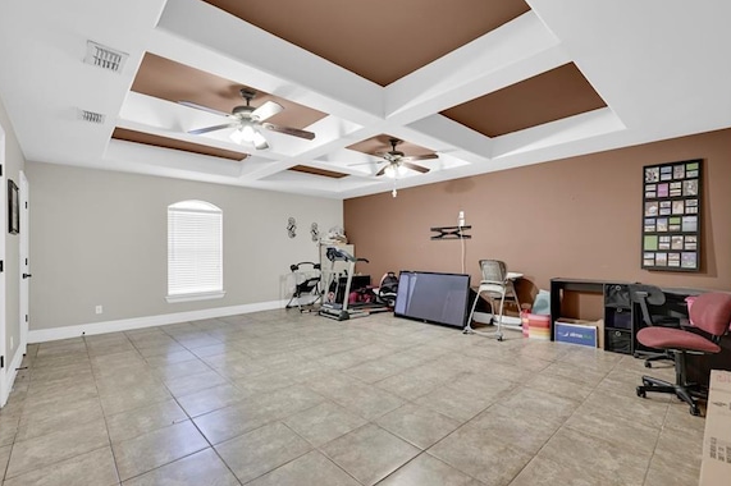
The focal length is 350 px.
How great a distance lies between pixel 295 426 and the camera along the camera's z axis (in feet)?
8.32

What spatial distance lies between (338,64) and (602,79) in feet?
7.22

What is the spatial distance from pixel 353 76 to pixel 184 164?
3646 millimetres

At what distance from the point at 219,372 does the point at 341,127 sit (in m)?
3.15

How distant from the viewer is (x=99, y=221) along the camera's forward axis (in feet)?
17.8

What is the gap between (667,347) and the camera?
2.96m

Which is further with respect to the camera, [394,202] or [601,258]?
[394,202]

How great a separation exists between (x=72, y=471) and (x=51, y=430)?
0.73m

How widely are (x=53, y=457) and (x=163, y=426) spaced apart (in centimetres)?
62

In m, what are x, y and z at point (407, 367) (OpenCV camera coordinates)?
(0.46, 1.38, 3.83)

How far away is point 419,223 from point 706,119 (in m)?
4.36

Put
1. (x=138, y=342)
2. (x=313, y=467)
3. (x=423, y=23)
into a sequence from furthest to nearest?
(x=138, y=342) > (x=423, y=23) > (x=313, y=467)

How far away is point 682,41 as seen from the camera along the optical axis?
242 cm

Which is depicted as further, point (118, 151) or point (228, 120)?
point (118, 151)

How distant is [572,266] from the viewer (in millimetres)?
5196

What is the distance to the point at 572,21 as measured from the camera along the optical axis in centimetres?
219

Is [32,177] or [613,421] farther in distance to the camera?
[32,177]

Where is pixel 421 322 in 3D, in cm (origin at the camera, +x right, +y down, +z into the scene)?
(98, 142, 616)

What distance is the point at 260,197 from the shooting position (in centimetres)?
735

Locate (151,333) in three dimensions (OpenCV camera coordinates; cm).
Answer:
(-339, 143, 536)

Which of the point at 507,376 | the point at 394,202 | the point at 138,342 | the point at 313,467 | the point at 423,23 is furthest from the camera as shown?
the point at 394,202

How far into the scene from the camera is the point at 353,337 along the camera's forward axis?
5.15m

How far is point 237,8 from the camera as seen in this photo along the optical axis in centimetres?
245
